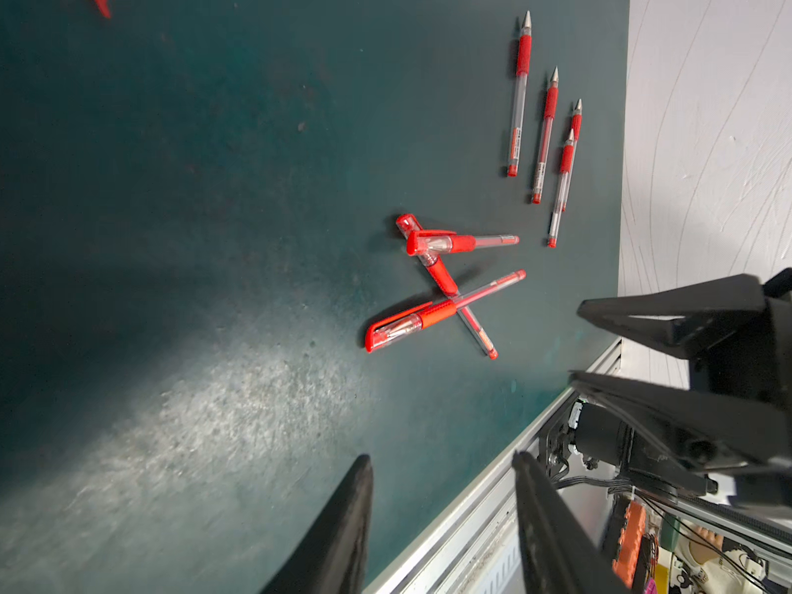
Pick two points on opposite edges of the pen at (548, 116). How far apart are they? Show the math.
True size ≈ 13.7 cm
Edges: (536, 203), (556, 68)
Apparent size = sqrt((556 - 536)^2 + (203 - 68)^2) = 136 px
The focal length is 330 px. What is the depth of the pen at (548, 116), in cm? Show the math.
Depth = focal length * true size / apparent size = 330 * 13.7 / 136 = 33.2 cm
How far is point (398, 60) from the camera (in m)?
0.189
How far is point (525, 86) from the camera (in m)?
0.307
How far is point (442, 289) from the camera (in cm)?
22.5
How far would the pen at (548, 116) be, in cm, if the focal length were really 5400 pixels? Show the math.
Depth = focal length * true size / apparent size = 5400 * 13.7 / 136 = 544.0 cm
